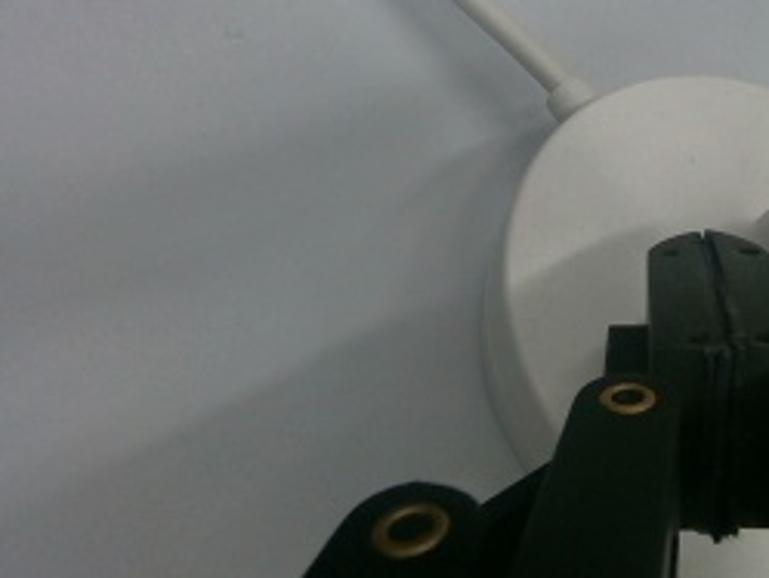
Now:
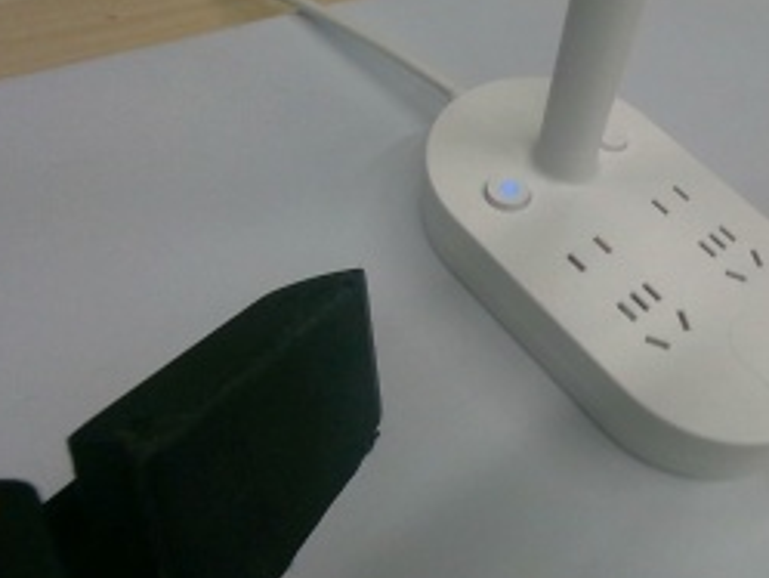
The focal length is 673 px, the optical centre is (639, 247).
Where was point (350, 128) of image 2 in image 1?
[360, 120]
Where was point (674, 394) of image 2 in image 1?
out of view
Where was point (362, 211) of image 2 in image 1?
[360, 312]
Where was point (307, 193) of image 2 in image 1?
[255, 260]
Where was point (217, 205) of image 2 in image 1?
[61, 275]
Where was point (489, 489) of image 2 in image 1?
out of view
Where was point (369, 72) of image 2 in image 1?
[408, 8]
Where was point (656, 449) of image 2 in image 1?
out of view
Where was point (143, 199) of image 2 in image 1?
out of view
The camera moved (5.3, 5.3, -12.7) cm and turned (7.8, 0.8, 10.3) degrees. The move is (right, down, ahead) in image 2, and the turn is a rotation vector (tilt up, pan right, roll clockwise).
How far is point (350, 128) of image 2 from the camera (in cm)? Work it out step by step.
In image 1: (360, 120)
Lens distortion: small
Corrected for the turn = (360, 120) rotated by (-7.8, -0.8, -10.3) degrees = (342, 264)
Shift in y = 264 - 128 = 136 px
Pixels from centre = 264 - 247 = 17 px
Depth = (focal length × move down - pixels from centre × move ahead) / shift = (673 × 5.3 - 17 × (-12.7)) / 136 = (3566.9 - (-215.9)) / 136 = 3782.8 / 136 = 27.8 cm
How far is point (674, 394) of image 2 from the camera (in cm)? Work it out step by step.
In image 1: out of view, so can't triangulate
Depth ≈ 20.6 cm
